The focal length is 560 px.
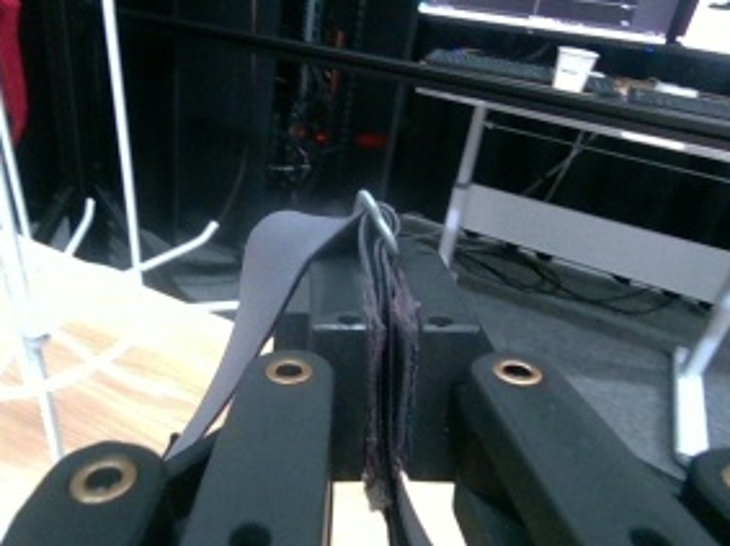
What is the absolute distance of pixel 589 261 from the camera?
1647 millimetres

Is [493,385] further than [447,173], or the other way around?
[447,173]

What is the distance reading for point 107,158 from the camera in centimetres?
155.9

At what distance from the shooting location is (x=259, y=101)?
5.048ft

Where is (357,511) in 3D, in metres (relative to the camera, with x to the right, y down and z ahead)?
(-0.007, 0.177, 0.420)

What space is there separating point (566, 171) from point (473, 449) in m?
1.91

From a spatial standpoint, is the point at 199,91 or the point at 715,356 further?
the point at 715,356

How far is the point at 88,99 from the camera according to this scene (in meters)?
1.42

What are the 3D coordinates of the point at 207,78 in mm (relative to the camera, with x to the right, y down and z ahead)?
(-445, -550, 1535)

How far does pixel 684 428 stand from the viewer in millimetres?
1445

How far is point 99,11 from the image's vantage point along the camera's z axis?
52.39 inches

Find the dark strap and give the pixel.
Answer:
(277, 287)

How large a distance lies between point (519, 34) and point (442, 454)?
5.207 ft

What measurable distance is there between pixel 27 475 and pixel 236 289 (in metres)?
1.32

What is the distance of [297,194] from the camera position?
1.99m

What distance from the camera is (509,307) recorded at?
186.5 cm

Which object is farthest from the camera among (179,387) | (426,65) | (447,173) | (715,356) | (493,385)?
(447,173)

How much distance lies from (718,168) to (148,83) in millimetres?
1663
